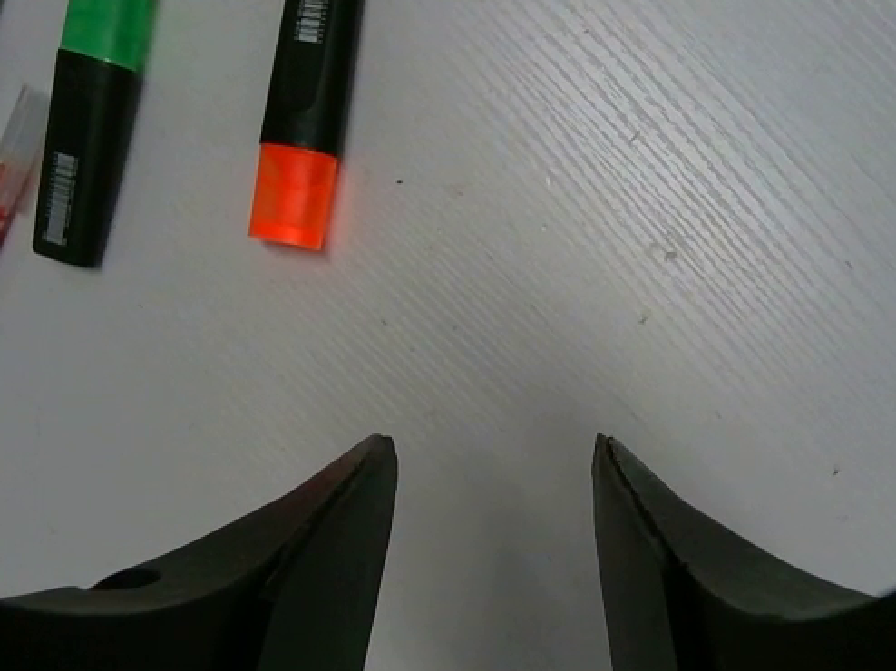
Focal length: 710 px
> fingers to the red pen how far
23.2 cm
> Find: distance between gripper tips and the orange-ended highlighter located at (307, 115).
15.0 cm
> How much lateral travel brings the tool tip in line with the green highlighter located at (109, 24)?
left 13.8 cm
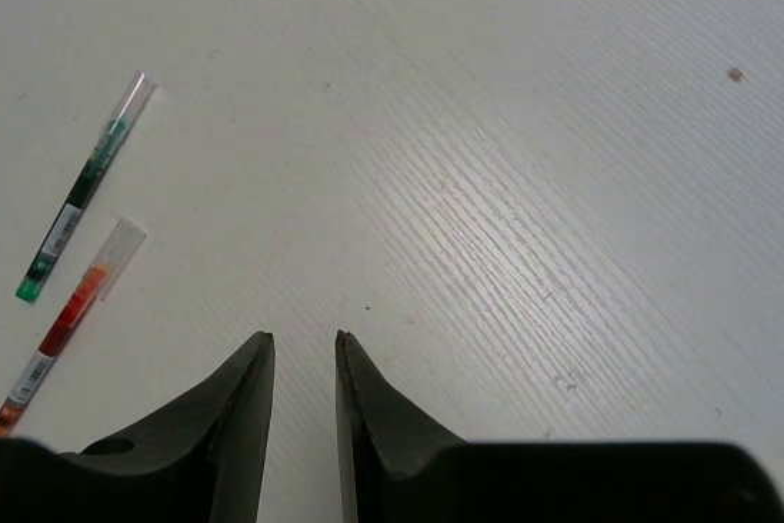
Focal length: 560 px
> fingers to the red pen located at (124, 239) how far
18.7 cm
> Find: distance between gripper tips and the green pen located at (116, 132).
21.9 cm
